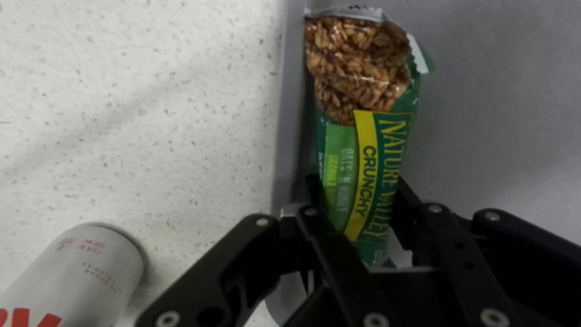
Tell me if the gray tray at column 494, row 117 is nearer to the camera than 8 centimeters. Nope
Of the two, the spot at pixel column 225, row 214 and the spot at pixel column 148, row 116, which one is farther back? The spot at pixel column 225, row 214
camera to the spot at pixel column 554, row 174 distance pls 18.5 centimeters
What's the camera depth reading for the spot at pixel column 170, row 104? 17.1 centimeters
